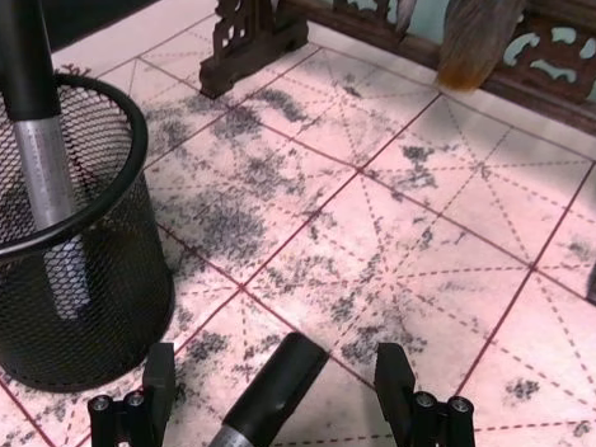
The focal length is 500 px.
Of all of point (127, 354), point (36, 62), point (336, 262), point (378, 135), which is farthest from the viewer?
point (378, 135)

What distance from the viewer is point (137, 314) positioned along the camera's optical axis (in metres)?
0.195

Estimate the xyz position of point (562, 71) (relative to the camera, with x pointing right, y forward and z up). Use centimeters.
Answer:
(12.5, 24.6, 7.3)

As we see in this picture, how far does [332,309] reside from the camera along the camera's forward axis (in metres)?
0.233

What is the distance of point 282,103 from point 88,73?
0.147 meters

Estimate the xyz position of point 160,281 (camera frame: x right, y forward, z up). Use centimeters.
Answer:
(-5.8, 20.8, -2.4)

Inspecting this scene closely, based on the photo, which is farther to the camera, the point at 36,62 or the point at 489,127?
the point at 489,127

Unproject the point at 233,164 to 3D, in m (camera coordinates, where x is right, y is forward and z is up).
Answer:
(-0.038, 0.292, 0.035)

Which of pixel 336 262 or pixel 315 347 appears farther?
pixel 336 262

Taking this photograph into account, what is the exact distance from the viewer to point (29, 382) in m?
0.196

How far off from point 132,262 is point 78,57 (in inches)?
10.05

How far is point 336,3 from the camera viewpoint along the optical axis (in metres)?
0.290

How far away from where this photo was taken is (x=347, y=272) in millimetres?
246

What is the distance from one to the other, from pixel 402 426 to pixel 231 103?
243mm

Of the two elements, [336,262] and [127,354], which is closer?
[127,354]

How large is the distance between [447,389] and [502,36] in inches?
5.97

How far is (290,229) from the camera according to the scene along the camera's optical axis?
0.859 ft

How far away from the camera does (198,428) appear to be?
0.196m

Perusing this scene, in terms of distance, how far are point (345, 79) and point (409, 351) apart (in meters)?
0.203

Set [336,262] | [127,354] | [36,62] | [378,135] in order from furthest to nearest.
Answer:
[378,135]
[336,262]
[127,354]
[36,62]

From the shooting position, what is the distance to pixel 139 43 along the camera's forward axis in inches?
14.81

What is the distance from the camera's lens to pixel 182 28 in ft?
1.284

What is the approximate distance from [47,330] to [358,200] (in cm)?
17.0
